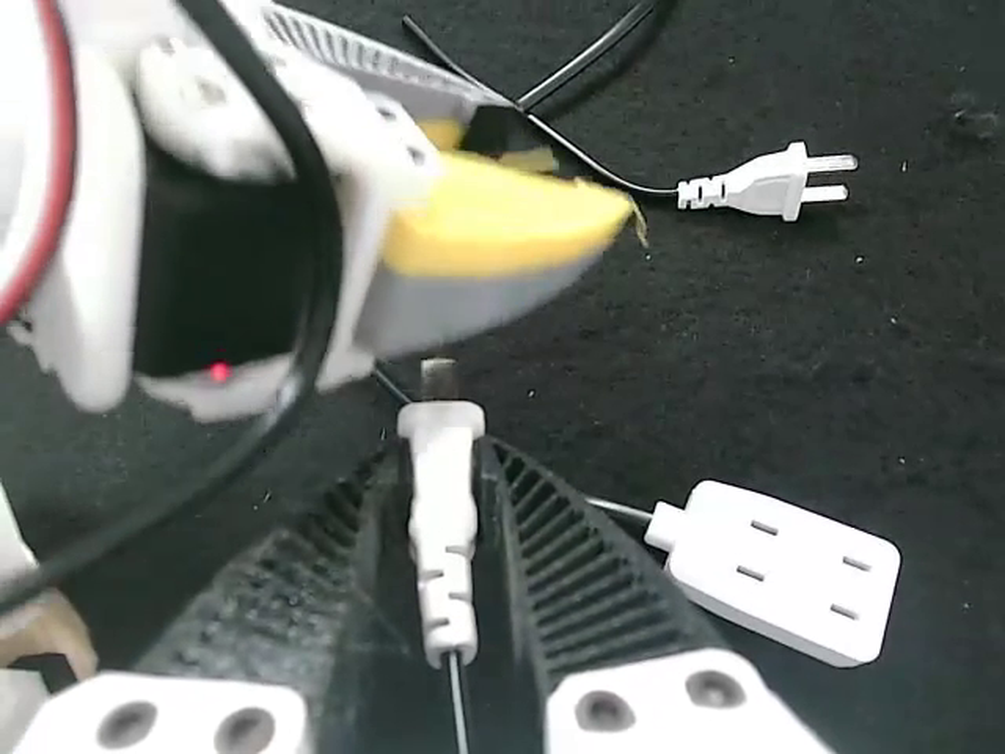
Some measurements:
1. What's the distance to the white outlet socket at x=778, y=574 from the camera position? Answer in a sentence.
Its depth is about 0.168 m.
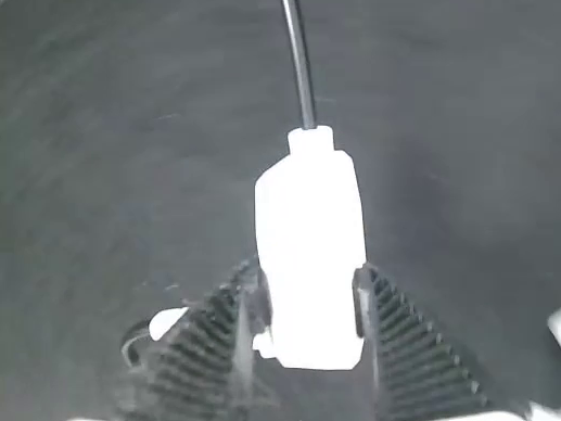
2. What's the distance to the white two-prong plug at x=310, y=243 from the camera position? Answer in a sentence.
Its depth is about 0.129 m.
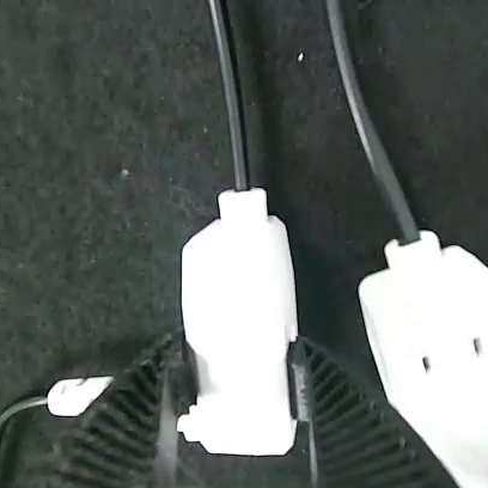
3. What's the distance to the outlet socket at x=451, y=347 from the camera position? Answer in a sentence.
Its depth is about 0.116 m.
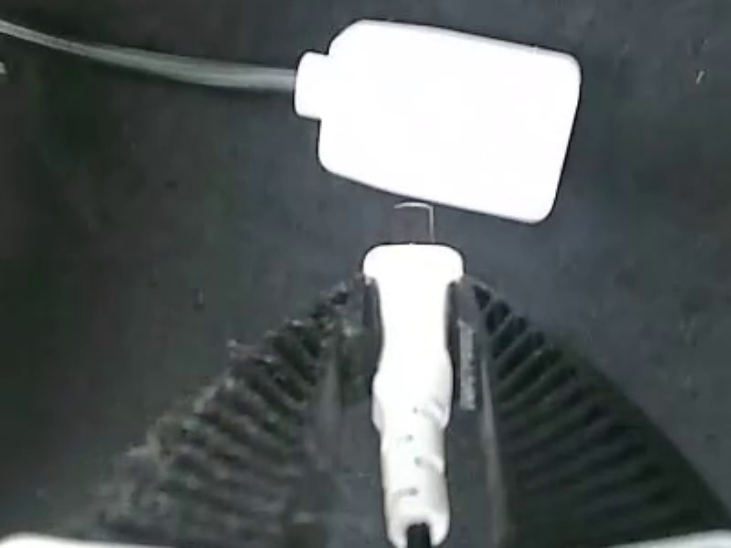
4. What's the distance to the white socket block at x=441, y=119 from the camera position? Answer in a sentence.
Its depth is about 0.158 m.
